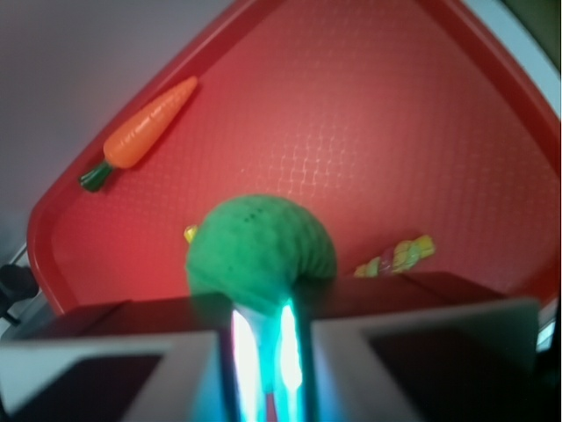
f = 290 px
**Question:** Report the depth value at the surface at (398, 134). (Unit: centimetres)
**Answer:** 21 centimetres

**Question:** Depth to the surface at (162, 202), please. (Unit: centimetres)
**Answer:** 25 centimetres

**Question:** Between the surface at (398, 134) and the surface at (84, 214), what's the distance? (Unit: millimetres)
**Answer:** 289 millimetres

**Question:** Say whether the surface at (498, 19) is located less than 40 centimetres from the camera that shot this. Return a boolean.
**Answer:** true

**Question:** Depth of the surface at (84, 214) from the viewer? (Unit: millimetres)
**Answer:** 276 millimetres

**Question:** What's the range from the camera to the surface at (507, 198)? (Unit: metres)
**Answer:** 0.19 metres

